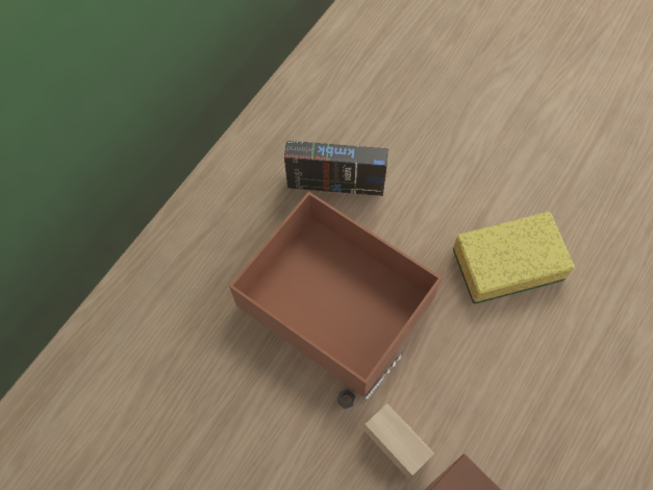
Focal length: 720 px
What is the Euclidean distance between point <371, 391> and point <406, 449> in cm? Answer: ~7.3 cm.
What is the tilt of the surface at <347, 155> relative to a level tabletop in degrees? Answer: ~0 deg.
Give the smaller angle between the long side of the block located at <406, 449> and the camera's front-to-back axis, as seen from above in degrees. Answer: ~41 deg.
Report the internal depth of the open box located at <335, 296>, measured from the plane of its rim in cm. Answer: ~5.3 cm.
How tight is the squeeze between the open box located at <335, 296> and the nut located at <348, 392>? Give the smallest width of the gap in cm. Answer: ~0.4 cm.
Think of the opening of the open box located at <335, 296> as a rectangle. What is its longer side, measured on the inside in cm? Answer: ~15.8 cm.
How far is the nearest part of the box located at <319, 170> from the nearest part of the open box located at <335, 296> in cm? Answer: ~3.2 cm.
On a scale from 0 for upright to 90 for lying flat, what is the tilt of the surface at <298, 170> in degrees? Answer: ~0 deg.
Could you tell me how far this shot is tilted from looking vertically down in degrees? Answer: ~24 deg.
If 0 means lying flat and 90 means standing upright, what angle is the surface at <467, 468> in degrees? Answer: ~0 deg.
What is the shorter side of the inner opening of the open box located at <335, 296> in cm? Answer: ~12.4 cm.
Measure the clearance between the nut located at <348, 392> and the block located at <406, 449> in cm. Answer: ~2.4 cm.
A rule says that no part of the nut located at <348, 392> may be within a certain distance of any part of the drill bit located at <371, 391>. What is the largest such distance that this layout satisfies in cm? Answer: ~0.9 cm.
